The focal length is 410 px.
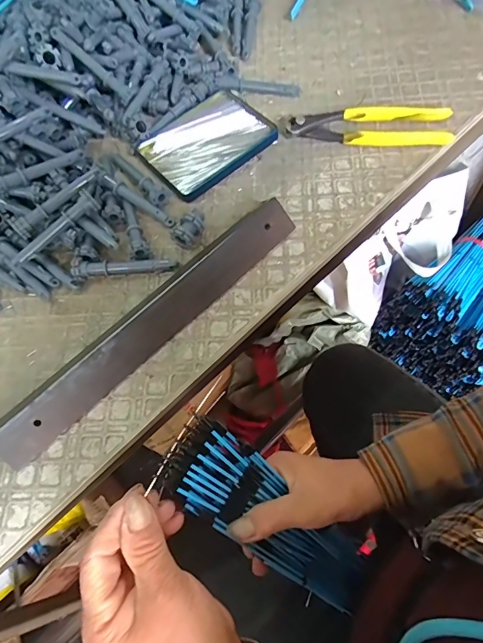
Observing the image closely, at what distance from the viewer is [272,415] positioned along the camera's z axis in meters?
1.031

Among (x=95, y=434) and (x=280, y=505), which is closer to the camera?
(x=280, y=505)

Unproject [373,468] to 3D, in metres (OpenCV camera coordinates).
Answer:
(0.103, 0.116, 0.314)

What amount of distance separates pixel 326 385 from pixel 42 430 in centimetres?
39.2

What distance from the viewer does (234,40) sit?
0.520 m

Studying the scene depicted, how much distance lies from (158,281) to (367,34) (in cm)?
39.9

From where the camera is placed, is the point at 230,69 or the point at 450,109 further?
the point at 230,69

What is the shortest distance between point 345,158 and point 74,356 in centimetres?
33.0

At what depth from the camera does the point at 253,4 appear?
0.537 metres

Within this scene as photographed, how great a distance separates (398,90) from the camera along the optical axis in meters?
0.463

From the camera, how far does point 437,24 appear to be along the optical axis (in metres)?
0.504

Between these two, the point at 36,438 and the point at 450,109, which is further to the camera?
the point at 450,109

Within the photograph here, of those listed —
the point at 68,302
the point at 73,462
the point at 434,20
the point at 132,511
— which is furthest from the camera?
the point at 434,20

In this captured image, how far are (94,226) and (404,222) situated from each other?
58.2 cm

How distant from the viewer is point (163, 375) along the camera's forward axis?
13.92 inches

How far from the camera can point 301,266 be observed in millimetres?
384

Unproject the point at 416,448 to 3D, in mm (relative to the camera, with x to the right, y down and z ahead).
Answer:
(137, 100, 312)

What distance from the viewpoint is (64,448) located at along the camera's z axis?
335mm

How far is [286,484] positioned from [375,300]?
63.9 centimetres

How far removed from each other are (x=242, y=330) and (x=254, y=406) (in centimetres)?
70.9

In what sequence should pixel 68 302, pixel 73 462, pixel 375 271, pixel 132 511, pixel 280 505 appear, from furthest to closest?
pixel 375 271, pixel 68 302, pixel 73 462, pixel 280 505, pixel 132 511

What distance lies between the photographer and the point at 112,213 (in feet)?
1.355

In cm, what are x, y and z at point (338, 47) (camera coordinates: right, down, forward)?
(11.6, -32.4, 50.6)
